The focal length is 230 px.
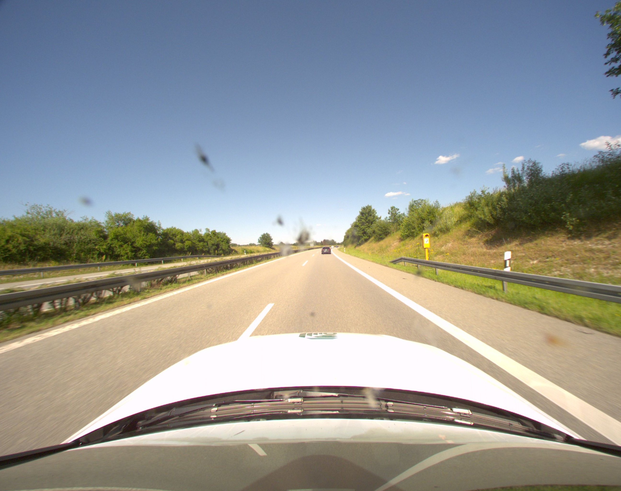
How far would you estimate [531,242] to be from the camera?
39.2ft

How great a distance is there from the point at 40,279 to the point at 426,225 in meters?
32.5

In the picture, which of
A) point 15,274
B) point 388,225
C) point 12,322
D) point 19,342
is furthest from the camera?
point 388,225

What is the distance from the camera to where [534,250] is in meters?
11.2

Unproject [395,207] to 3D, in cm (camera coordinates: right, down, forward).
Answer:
(1659, -751, 4766)

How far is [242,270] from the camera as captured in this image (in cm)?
1531

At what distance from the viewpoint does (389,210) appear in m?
48.1

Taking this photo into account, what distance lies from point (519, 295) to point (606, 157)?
34.4ft

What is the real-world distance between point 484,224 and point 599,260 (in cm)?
953

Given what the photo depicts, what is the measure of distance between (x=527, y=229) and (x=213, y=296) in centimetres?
1641

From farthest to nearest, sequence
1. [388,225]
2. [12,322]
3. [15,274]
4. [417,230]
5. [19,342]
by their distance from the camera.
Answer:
[388,225] > [417,230] > [15,274] > [12,322] > [19,342]

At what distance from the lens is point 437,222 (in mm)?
27328

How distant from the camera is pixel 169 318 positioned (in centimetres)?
513

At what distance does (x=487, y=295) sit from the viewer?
21.7ft

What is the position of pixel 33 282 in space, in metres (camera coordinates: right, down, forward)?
(-17.57, 2.34, 14.51)

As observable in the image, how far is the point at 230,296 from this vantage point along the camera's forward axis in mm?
7256

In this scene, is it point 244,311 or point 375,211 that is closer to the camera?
point 244,311

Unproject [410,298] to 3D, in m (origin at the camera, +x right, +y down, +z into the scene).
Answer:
(2.70, 1.52, 6.54)

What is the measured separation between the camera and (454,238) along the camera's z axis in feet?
65.7

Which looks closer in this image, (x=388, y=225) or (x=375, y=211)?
(x=388, y=225)

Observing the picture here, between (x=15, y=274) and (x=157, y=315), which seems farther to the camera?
(x=15, y=274)

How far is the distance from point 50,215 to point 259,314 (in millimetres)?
32581

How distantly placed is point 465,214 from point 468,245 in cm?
728
